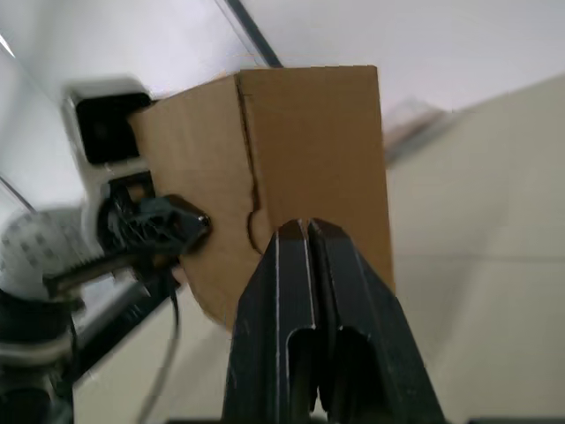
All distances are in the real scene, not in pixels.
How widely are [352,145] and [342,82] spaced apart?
23 mm

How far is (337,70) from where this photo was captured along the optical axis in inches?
4.87

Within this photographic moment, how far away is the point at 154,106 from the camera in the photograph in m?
0.156

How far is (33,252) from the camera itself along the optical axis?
0.796 ft

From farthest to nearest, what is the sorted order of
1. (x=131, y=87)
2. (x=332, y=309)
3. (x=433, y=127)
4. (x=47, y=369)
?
1. (x=433, y=127)
2. (x=47, y=369)
3. (x=131, y=87)
4. (x=332, y=309)

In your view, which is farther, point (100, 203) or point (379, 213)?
point (100, 203)

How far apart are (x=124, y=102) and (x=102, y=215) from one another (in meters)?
0.067

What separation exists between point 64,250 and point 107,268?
9.7 centimetres

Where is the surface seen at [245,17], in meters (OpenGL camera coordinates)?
(-0.093, 0.485, -0.866)

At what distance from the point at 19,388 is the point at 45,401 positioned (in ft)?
0.081

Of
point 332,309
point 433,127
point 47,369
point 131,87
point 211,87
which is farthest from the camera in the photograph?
point 433,127

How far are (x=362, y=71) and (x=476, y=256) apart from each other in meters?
0.230

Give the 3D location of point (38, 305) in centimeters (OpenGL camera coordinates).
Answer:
(-18.2, -7.2, -25.4)

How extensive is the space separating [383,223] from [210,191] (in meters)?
0.073

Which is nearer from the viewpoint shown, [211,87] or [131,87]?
[211,87]

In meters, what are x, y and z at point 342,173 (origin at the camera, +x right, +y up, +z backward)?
(0.023, 0.013, -0.129)

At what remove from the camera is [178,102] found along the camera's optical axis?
13.0 centimetres

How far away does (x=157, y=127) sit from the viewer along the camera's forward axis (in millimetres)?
158

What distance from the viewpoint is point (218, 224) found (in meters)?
0.134

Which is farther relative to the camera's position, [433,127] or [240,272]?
[433,127]

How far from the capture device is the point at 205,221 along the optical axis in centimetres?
13.7

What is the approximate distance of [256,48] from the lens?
2.904ft

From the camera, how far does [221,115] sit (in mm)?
107
